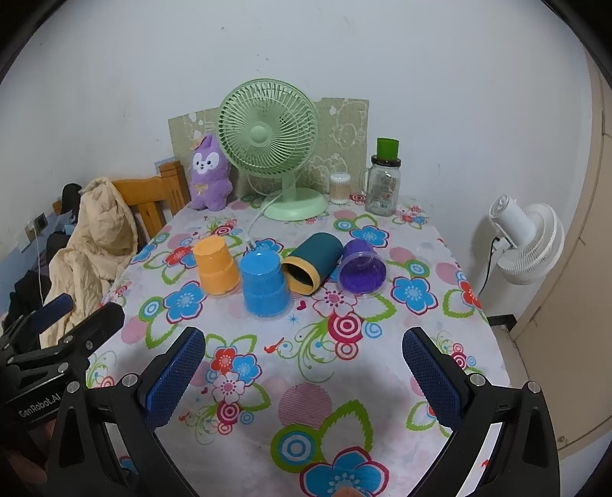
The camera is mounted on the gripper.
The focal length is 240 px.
1. Using a camera-centered coordinate system with x right, y down, z forward, where is the green lid, in meters?
(0.187, -0.256, 0.459)
2. What translation vector, in meters, points from the camera to the green desk fan? Axes: x right, y down, z forward.
(-0.065, -0.255, 0.377)
